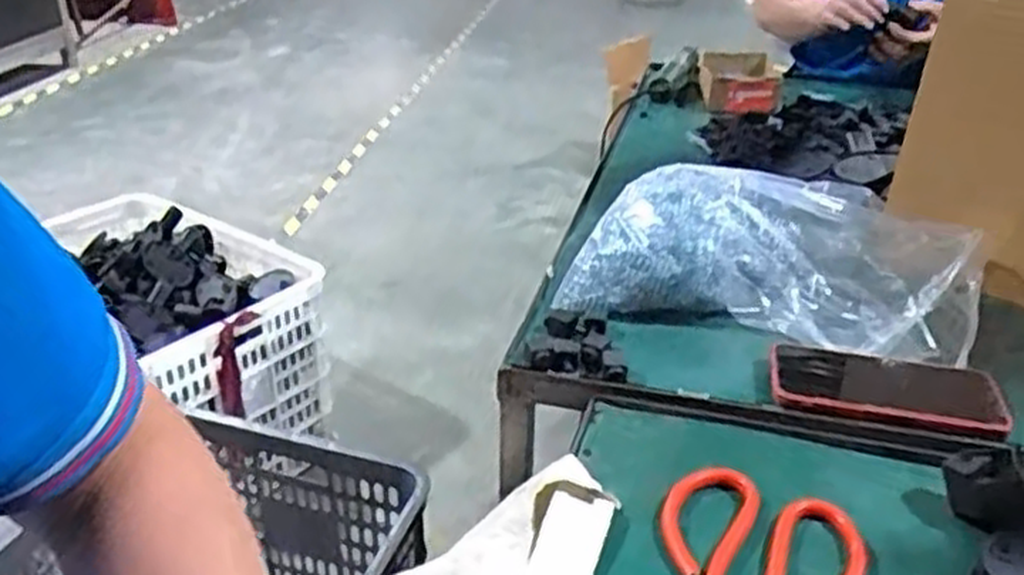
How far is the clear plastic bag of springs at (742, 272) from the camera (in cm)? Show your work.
Endpoints: (592, 229), (981, 286)
Real size ≈ 33.9 cm
Size in pixels = √((981 − 592)² + (286 − 229)²) = 393 px
Focal length ≈ 900 px
Distance from the camera = focal length × real size ÷ size in pixels = 900 × 33.9 ÷ 393 = 77.6 cm
